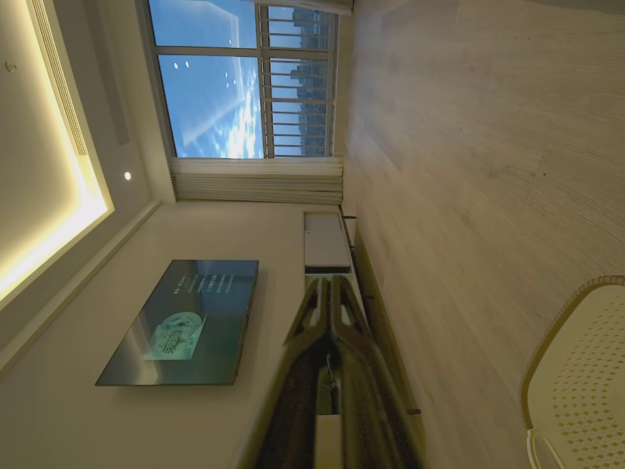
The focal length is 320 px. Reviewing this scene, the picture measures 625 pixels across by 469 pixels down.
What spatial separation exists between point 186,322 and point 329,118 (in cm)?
300.4

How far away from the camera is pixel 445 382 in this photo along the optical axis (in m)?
1.152

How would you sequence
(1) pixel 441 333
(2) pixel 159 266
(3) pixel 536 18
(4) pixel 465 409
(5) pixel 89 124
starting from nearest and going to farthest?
(3) pixel 536 18 → (4) pixel 465 409 → (1) pixel 441 333 → (2) pixel 159 266 → (5) pixel 89 124

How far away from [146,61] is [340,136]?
2.359m

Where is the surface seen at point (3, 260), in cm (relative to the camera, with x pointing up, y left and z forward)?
(-20.0, 240.0, 255.6)

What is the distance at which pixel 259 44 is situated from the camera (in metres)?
3.893

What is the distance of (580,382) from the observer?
0.475 metres

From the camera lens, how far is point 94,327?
2.290m

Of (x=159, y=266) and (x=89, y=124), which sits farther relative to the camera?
(x=89, y=124)

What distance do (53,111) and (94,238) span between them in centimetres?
125.4

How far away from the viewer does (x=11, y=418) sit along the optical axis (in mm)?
1702

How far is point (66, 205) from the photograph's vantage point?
3.206 meters

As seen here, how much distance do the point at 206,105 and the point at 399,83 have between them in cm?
326.3

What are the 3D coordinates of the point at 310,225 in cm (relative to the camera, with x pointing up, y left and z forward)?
(7.5, 0.8, 275.8)

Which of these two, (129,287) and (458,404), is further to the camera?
(129,287)

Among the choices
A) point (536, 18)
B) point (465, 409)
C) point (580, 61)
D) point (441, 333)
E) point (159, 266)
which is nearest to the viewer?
point (580, 61)

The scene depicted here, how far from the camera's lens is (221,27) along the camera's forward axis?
3887mm

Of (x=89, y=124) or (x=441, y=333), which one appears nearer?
(x=441, y=333)

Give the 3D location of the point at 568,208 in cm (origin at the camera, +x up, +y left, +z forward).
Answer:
(5.1, -49.3, 59.7)

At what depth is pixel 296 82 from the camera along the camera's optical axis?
3.995 metres

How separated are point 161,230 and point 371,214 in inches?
92.77

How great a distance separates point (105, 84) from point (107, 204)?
137.1cm

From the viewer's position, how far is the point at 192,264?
8.960ft
